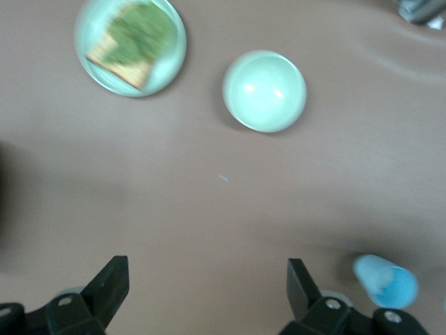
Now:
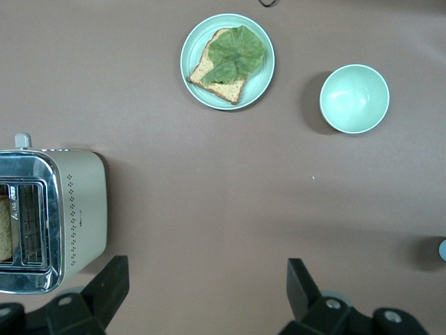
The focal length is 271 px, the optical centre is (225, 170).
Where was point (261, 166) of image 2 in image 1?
[167, 161]
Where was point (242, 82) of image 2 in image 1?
[146, 64]
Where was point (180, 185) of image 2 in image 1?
[78, 176]
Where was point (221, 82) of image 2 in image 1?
[122, 63]
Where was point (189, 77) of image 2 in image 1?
[88, 55]
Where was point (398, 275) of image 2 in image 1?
hidden
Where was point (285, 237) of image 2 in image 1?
[189, 241]
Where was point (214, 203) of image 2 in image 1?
[113, 198]
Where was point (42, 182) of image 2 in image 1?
out of view
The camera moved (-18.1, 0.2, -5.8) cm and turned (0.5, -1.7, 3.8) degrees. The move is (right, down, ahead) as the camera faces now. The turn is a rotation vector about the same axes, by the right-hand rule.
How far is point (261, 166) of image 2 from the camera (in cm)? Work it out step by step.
In image 1: (167, 161)
Lens distortion: small
With the camera's turn undone = (167, 161) rotated by (-0.5, 1.7, -3.8) degrees = (175, 167)
Shift in x = 175 - 261 = -86 px
Pixels from centre = 175 - 225 = -50 px
Depth = (focal length * move right - pixels from centre * move ahead) / shift = (271 * (-18.1) - (-50) * (-5.8)) / (-86) = (-4905.1 - 290) / (-86) = -5195.1 / (-86) = 60.4 cm
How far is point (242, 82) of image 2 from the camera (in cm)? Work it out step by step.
In image 1: (146, 64)
Lens distortion: small
With the camera's turn undone = (146, 64) rotated by (-0.5, 1.7, -3.8) degrees = (148, 73)
Shift in x = 148 - 242 = -94 px
Pixels from centre = 148 - 225 = -77 px
Depth = (focal length * move right - pixels from centre * move ahead) / shift = (271 * (-18.1) - (-77) * (-5.8)) / (-94) = (-4905.1 - 446.6) / (-94) = -5351.7 / (-94) = 56.9 cm
